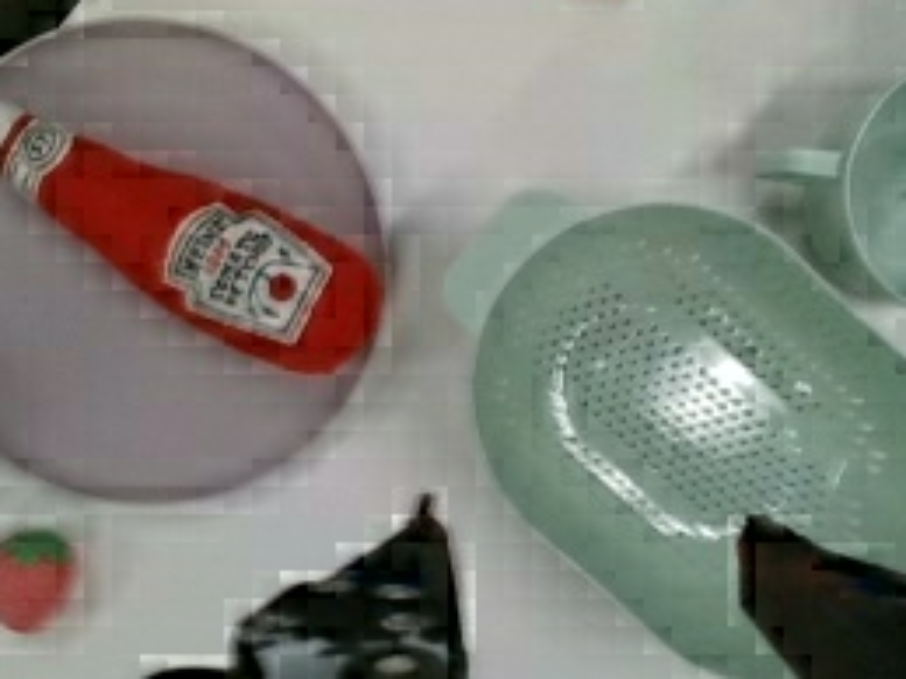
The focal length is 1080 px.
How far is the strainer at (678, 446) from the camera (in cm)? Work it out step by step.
Actual span ≈ 17.2 cm
Opposite edges: (575, 559), (824, 288)
Span in pixels = sqrt((824 - 575)^2 + (559 - 288)^2) = 368 px
Depth = focal length * actual span / span in pixels = 1080 * 17.2 / 368 = 50.5 cm
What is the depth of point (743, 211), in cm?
58.6
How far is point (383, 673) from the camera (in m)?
0.107
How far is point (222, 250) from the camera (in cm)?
50.4
